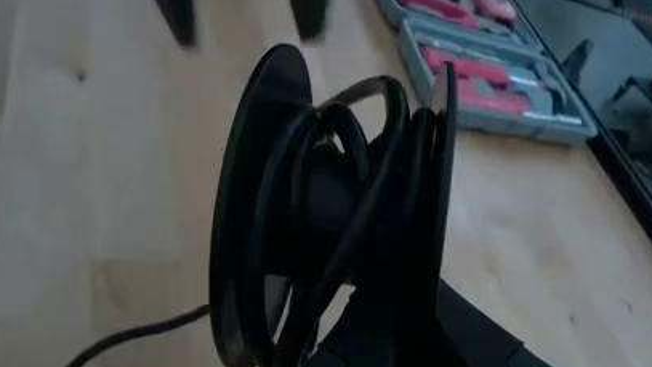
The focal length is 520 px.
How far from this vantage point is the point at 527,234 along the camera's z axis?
401 millimetres

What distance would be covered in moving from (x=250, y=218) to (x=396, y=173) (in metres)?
0.03

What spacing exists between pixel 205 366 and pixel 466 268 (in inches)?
7.46

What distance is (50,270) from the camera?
0.812ft

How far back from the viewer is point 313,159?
0.11 m

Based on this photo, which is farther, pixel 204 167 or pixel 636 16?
pixel 636 16

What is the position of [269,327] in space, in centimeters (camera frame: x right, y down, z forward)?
(-1.1, 2.9, 10.4)

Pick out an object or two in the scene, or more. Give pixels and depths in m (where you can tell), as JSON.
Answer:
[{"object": "black reel", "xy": [268, 209], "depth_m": 0.101}, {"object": "thin black cord", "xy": [370, 201]}]

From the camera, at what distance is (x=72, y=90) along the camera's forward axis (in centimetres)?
32.1

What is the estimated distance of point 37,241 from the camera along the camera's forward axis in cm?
25.4

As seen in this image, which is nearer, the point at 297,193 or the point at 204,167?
the point at 297,193

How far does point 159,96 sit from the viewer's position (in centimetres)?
34.5

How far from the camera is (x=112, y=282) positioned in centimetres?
25.4

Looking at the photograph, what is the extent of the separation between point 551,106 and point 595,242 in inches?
6.10

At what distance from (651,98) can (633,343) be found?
2672mm

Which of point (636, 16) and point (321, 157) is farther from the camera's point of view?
point (636, 16)

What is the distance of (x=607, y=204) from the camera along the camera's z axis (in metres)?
0.47

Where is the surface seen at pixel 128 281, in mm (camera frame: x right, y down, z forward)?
(-96, 48, 258)
